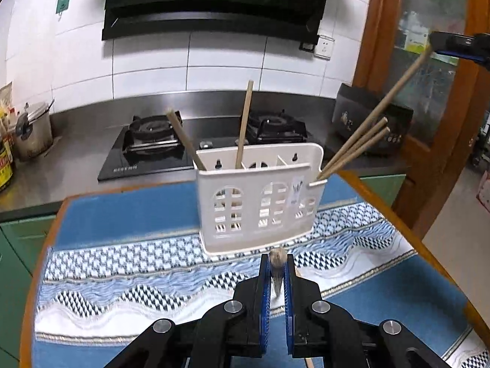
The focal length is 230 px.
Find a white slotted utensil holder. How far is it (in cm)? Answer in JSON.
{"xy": [260, 205], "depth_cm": 30.7}
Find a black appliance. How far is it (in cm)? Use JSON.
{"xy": [356, 103], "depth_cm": 77.7}
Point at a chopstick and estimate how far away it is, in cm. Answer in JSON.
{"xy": [182, 135], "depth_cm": 20.6}
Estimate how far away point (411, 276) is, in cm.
34.3
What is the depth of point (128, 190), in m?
0.429
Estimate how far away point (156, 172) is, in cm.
52.7
